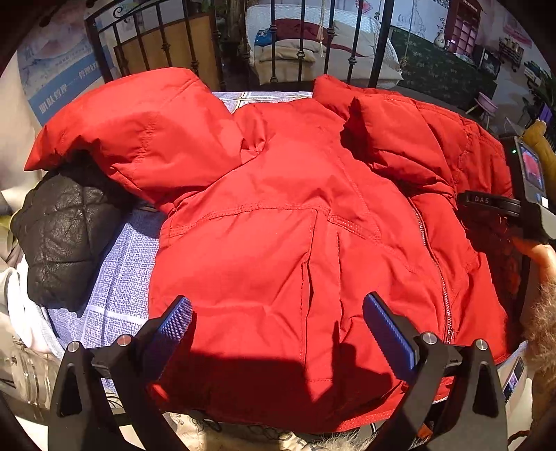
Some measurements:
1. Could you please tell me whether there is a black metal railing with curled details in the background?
Yes, there is a black metal railing with curled details in the background.
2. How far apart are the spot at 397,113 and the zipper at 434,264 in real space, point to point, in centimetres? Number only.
18.5
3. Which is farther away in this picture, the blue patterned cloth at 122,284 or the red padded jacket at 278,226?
blue patterned cloth
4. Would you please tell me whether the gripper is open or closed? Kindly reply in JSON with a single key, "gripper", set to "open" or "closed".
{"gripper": "open"}
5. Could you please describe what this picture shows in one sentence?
A red jacket is spread out on a blue and white patterned cloth, with two black gripper fingers with bluish pads in front of it, a dark quilted item to the left, and a black metal railing behind.
